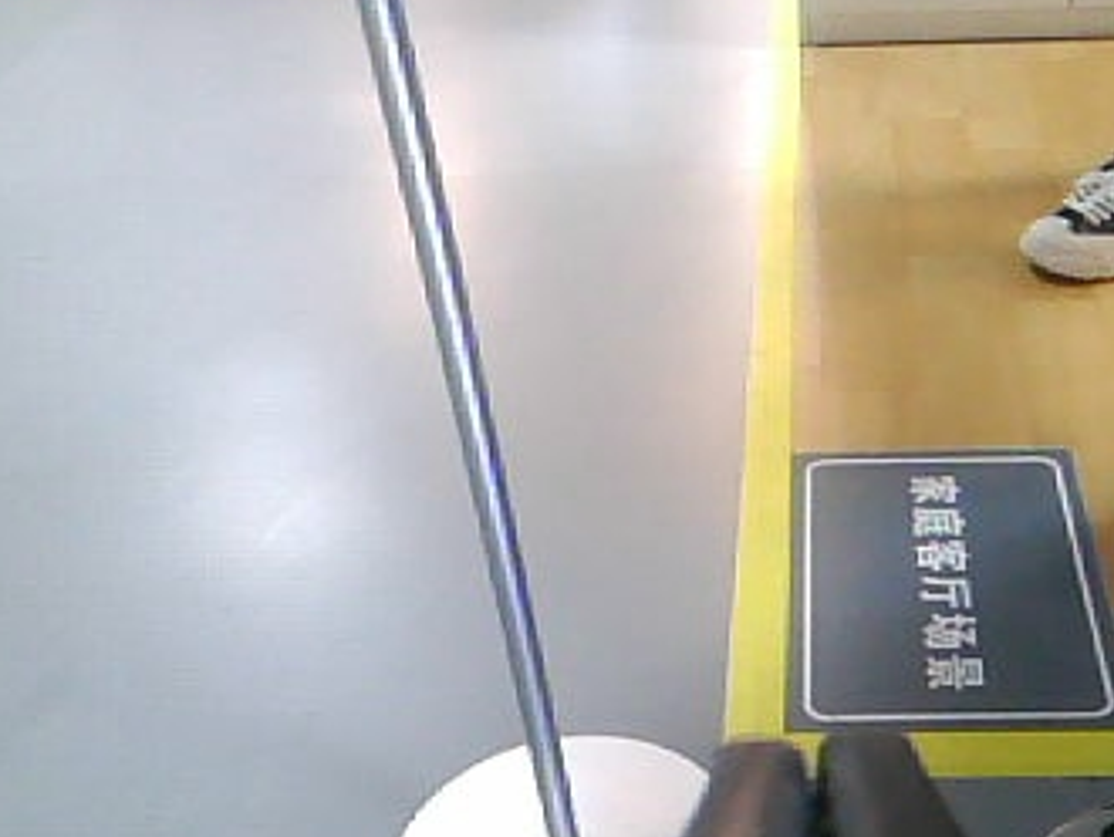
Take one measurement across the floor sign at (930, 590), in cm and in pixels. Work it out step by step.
Physical size ≈ 29.9 cm
Opposite edges: (795, 594), (1102, 587)
Size in pixels = √((1102 - 795)² + (594 - 587)²) = 307 px
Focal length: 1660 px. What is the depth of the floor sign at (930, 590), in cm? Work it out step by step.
Depth = focal length · physical size / size in pixels = 1660 · 29.9 / 307 = 161.7 cm
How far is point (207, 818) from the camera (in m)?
1.398
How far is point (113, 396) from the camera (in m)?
2.019
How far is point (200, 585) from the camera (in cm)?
168.5
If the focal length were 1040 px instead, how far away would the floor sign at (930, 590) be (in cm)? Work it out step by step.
Depth = focal length · physical size / size in pixels = 1040 · 29.9 / 307 = 101.3 cm
